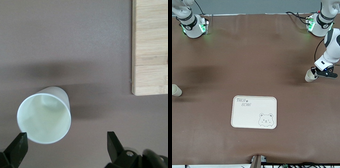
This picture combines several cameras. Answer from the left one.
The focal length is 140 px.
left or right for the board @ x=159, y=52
right

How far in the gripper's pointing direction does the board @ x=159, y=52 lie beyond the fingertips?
7.4 cm

